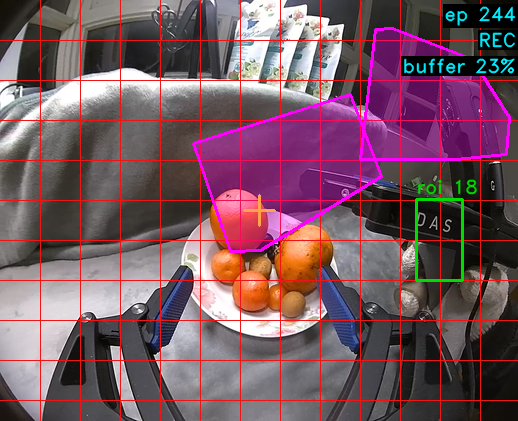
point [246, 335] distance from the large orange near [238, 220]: 117 millimetres
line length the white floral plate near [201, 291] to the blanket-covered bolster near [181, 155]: 138 millimetres
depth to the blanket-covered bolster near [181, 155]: 189 millimetres
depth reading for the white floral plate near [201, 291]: 177 millimetres
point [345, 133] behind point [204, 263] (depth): 64 millimetres
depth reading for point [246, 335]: 172 millimetres
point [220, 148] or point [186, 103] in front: Point [186, 103]
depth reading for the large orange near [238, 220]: 196 millimetres
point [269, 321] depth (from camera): 170 millimetres
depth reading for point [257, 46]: 277 millimetres
